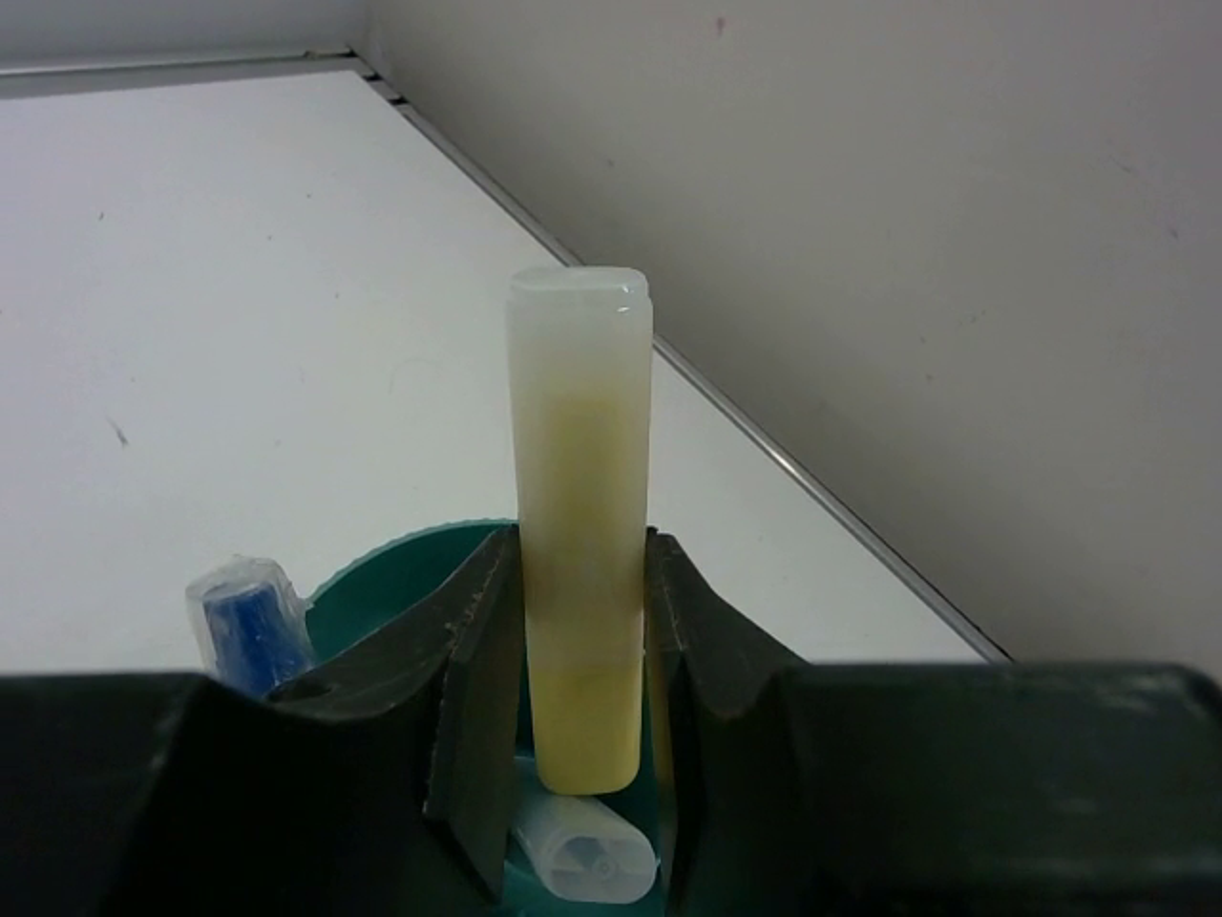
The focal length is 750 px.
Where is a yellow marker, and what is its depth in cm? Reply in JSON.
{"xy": [579, 319], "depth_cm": 11.8}
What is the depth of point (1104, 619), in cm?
43.6
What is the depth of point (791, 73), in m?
0.408
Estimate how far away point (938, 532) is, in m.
0.476
